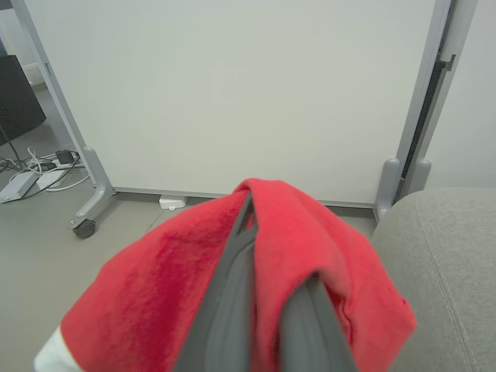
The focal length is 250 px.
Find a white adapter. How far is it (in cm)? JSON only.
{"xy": [18, 186], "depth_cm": 104.2}
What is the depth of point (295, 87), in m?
0.617
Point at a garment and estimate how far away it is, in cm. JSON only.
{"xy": [126, 322], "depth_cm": 9.5}
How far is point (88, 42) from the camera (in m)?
0.629
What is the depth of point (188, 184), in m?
0.858
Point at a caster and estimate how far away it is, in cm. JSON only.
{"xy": [85, 230], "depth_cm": 81.2}
